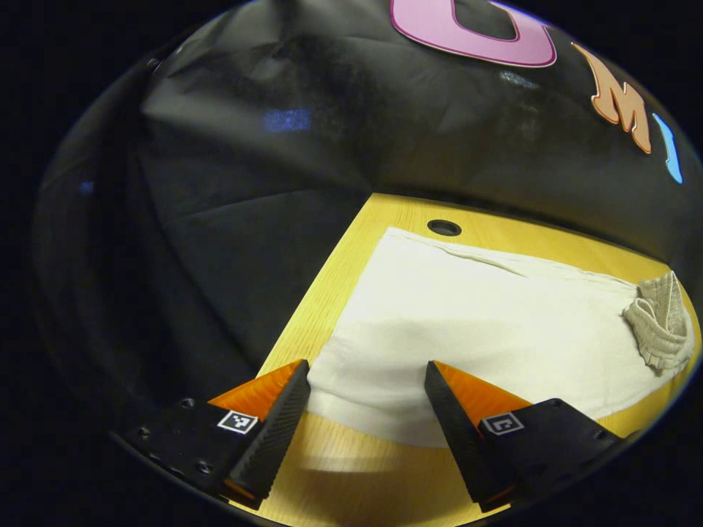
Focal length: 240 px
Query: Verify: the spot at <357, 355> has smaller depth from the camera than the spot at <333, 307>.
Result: Yes.
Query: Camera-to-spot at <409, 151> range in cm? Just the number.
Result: 38.2
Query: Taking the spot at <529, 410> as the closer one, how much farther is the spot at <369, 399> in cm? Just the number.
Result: 8.0
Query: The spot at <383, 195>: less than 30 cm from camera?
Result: No.
